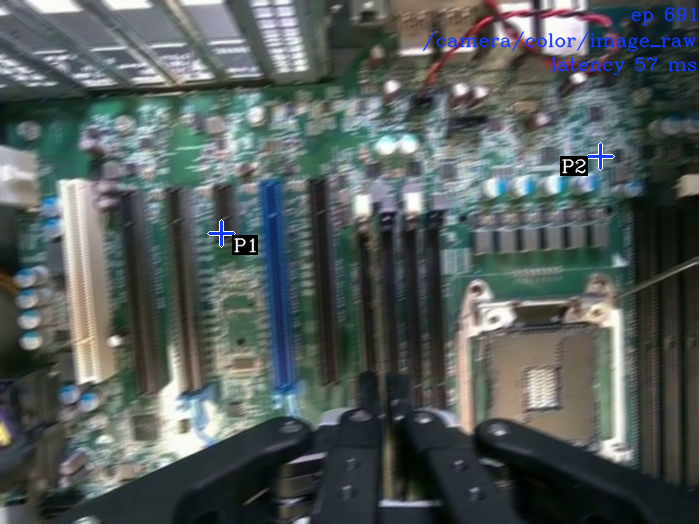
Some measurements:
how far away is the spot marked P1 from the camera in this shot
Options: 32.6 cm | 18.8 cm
18.8 cm
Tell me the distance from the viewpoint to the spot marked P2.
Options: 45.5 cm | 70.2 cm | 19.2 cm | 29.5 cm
19.2 cm
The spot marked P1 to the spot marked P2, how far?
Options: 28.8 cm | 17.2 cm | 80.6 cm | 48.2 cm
17.2 cm
